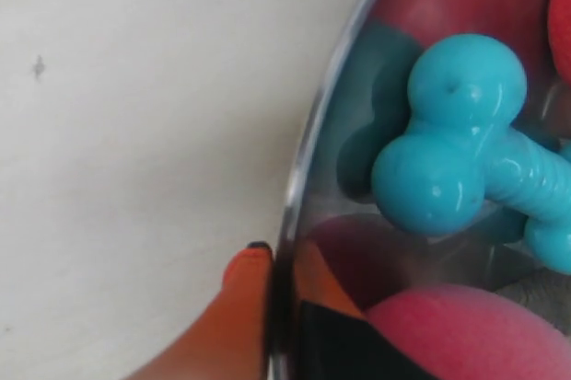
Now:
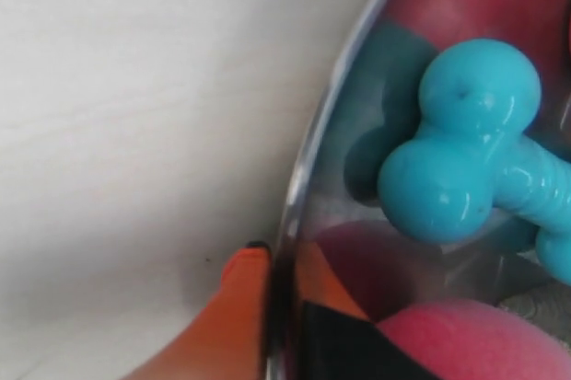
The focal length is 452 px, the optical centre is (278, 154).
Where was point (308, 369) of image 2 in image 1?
on the gripper
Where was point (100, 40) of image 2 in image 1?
out of view
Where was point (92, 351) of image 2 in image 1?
out of view
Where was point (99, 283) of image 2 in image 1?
out of view
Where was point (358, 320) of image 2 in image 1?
on the gripper
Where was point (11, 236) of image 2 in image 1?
out of view
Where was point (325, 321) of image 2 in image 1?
on the gripper
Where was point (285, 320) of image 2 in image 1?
on the gripper
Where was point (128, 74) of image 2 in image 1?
out of view
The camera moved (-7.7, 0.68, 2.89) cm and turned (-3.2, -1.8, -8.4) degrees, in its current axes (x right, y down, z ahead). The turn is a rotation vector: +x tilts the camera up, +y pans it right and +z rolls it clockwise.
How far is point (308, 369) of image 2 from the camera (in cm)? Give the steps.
Match in image 1: it moves with the camera, so can't triangulate
Depth by eye ≈ 6.5 cm
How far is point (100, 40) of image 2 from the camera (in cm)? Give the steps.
Match in image 1: out of view, so can't triangulate
Depth by eye ≈ 10.9 cm
